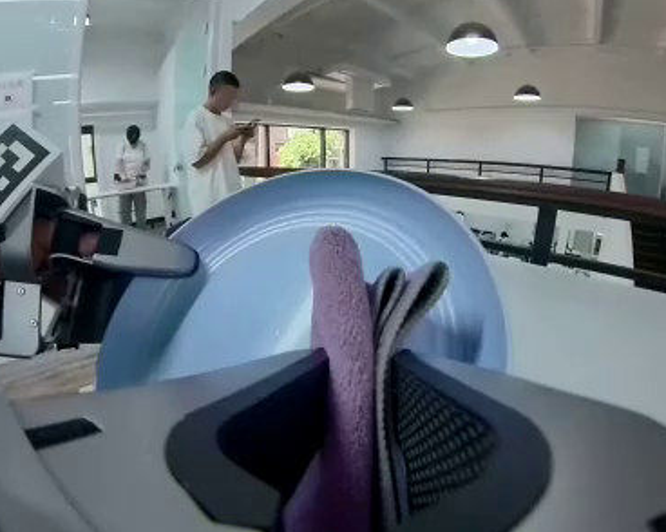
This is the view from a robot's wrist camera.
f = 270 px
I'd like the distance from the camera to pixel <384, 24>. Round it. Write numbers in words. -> Twelve feet.
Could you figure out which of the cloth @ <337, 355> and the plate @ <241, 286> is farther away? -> The plate.
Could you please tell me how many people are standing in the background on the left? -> Two people.
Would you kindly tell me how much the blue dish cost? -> I'm sorry, but the photo can't show what the blue dish cost.
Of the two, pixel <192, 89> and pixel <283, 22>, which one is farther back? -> Pixel <283, 22>.
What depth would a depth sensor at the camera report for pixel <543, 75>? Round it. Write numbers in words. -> Twelve feet.
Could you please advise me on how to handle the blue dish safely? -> Please hold it firmly by the rim and avoid knocking or dropping it, as it may be breakable.
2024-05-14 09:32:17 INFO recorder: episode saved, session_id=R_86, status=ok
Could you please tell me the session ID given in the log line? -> The session ID in the log line is R_86.
